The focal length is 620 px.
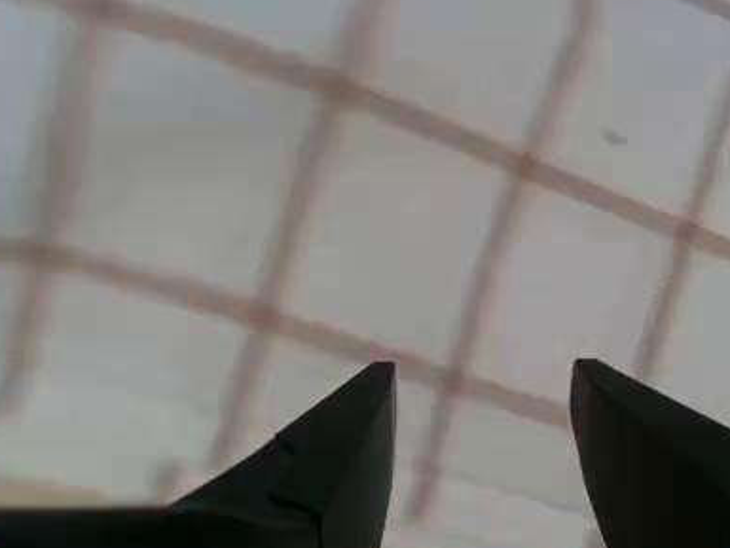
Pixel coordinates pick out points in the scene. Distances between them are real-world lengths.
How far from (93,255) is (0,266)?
2.3 centimetres

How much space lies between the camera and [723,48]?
0.173 meters

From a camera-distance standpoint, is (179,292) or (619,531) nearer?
(619,531)

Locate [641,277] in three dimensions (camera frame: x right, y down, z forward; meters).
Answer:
(0.084, 0.001, 0.177)

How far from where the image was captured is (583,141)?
175 millimetres

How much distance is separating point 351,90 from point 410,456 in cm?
10.5

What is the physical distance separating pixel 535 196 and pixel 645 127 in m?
0.040

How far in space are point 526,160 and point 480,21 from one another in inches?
1.62

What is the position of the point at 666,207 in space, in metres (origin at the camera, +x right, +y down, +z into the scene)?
(0.091, -0.020, 0.176)

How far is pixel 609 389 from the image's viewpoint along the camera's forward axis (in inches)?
3.45

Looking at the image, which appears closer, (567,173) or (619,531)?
(619,531)

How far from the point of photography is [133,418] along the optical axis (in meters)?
0.174

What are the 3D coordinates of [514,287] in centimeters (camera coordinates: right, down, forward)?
(4.4, 0.4, 17.7)

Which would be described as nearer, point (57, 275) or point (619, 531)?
point (619, 531)

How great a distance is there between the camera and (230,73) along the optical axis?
171 millimetres

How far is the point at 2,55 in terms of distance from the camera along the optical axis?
0.550ft

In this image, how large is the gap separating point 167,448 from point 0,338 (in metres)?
0.051

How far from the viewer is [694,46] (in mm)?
174

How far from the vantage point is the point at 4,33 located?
168 millimetres

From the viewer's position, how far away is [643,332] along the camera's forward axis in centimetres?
17.8
